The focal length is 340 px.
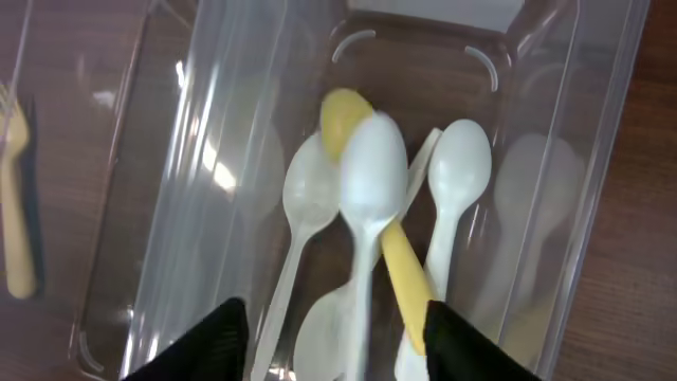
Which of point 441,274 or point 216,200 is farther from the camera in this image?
point 216,200

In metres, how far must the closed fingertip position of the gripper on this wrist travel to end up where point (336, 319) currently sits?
0.103

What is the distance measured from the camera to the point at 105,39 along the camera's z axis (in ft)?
0.808

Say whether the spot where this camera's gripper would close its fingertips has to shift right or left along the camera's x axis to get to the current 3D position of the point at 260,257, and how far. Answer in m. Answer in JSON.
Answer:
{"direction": "left", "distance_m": 0.048}

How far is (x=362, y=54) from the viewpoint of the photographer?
213mm

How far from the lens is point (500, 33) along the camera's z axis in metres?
0.200

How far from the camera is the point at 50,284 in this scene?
0.825ft

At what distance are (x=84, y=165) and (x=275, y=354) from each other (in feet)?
0.631

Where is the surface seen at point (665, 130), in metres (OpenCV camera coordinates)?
(0.180, -0.032, 0.185)

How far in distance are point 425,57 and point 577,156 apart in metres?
0.103

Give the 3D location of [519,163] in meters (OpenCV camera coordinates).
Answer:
(0.107, -0.015, 0.197)

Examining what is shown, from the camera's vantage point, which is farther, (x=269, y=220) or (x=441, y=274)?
(x=269, y=220)

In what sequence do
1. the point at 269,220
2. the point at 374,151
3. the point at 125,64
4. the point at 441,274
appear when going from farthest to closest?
the point at 125,64 > the point at 269,220 > the point at 441,274 > the point at 374,151

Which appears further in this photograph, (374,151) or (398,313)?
(398,313)

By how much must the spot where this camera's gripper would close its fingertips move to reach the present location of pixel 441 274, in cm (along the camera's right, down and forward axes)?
(5.9, 1.3, 9.6)

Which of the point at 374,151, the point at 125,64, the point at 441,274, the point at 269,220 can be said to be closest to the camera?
the point at 374,151

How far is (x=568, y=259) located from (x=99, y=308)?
30.9cm

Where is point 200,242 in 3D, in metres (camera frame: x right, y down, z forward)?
(-0.091, 0.036, 0.230)

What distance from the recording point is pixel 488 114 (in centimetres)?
20.0

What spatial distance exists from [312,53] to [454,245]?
0.147 metres

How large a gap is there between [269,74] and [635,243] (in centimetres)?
23.6

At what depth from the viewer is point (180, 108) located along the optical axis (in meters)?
0.234

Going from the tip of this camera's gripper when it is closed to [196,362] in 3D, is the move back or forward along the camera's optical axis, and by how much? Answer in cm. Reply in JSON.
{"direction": "back", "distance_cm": 3.2}

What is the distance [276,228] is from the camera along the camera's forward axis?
0.725ft

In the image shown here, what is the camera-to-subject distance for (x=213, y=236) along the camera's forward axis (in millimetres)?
228

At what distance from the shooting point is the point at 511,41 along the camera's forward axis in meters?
0.199

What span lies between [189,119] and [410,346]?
0.200 m
